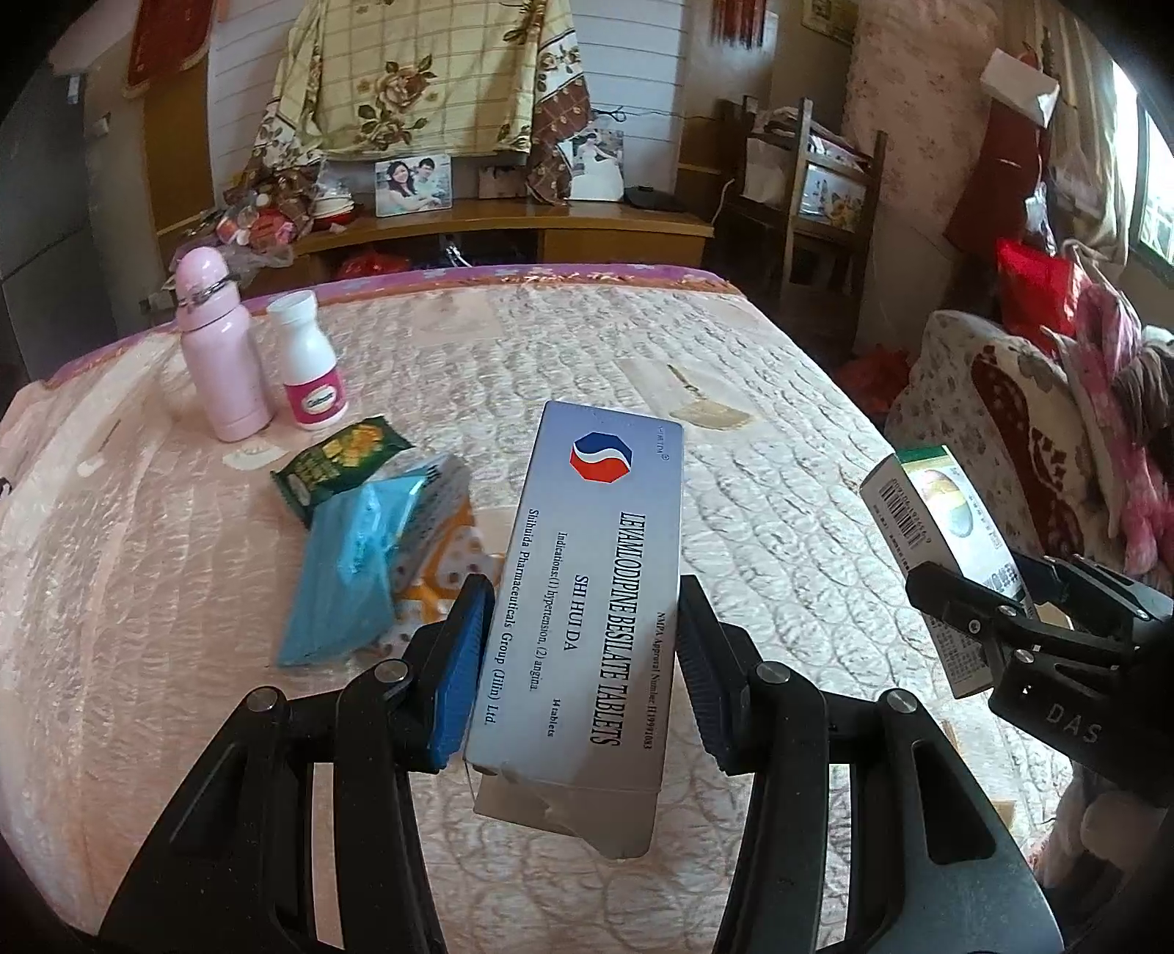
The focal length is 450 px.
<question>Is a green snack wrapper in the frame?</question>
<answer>yes</answer>
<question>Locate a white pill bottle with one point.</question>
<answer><307, 361></answer>
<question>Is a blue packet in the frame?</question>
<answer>yes</answer>
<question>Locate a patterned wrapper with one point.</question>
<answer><442, 559></answer>
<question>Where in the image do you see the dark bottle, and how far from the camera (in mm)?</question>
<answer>I don't see the dark bottle anywhere in the frame.</answer>
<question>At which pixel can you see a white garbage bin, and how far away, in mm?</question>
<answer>This photo doesn't show any white garbage bin.</answer>
